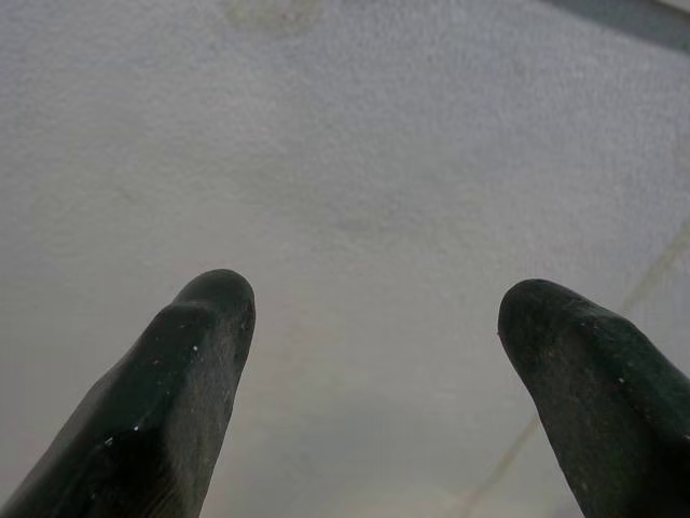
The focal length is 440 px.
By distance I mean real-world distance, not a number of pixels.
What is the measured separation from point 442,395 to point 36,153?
25.2 centimetres

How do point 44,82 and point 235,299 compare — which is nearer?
point 235,299

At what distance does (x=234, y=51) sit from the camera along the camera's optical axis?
0.17m

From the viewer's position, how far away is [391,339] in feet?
0.81

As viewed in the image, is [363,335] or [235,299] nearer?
[235,299]

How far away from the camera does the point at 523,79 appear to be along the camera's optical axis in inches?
6.74

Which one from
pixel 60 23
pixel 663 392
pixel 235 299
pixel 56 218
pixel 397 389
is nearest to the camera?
pixel 663 392

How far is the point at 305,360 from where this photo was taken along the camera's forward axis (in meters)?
0.26

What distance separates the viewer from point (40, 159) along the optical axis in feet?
0.64

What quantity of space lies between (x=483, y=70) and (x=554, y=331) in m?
0.12

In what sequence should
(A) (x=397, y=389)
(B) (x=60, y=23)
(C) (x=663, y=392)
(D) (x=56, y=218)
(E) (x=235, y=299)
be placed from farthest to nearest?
(A) (x=397, y=389)
(D) (x=56, y=218)
(B) (x=60, y=23)
(E) (x=235, y=299)
(C) (x=663, y=392)

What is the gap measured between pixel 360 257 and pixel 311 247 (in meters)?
0.03

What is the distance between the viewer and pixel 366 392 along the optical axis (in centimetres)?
27.3

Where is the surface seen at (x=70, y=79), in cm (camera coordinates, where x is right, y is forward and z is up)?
(-11.3, 17.6, 7.2)

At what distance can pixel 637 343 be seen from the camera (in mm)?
69

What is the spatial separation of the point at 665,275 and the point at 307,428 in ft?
0.75

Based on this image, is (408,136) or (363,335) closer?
(408,136)

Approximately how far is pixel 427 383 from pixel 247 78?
0.20m

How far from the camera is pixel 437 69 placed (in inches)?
6.71

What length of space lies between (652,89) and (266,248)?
7.06 inches

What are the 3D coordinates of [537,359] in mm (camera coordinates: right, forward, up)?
(38, 88, -21)

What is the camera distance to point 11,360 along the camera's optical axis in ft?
0.87

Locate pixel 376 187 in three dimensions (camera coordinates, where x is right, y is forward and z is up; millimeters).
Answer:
(13, 198, 31)
